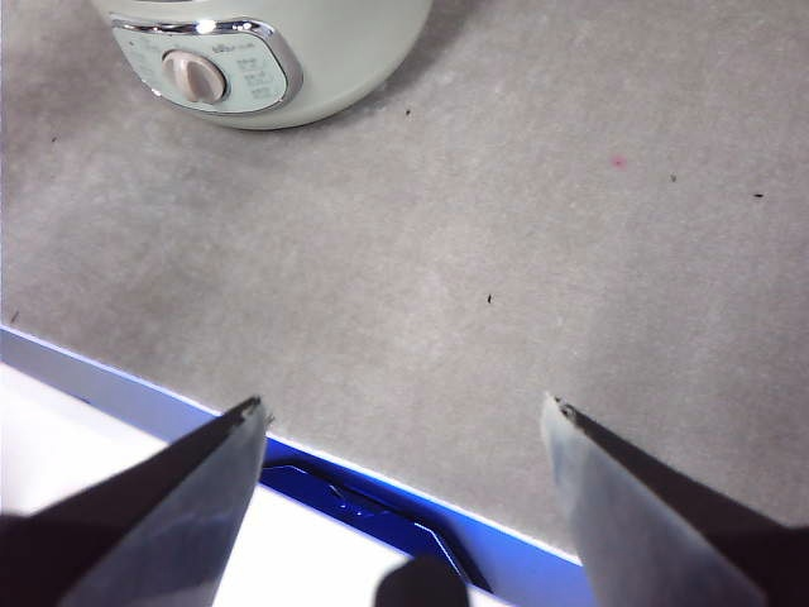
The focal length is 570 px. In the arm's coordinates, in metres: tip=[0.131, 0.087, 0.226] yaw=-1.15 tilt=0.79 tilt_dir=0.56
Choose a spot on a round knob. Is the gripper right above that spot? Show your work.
Round knob: pixel (197, 79)
Spot straight below the gripper: (462, 494)
Gap right in the image ≈ -0.151 m
Gap up in the image ≈ 0.234 m
Image right, in the arm's axes = (cos(yaw), sin(yaw)) = (cos(-1.15), sin(-1.15)) = (0.408, -0.913)
Image up, in the arm's axes = (-sin(yaw), cos(yaw)) = (0.913, 0.408)
Move = gap right × image right + gap up × image up = -0.151 × (0.408, -0.913) + 0.234 × (0.913, 0.408) = (0.152, 0.233) m
Goal = tip + move = (0.131, 0.087) + (0.152, 0.233) = (0.283, 0.320) m
Distance to move = √(0.152² + 0.233²) = 0.278 m
Lined up (within 0.02 m)? 0.278 ≥ 0.02, so no
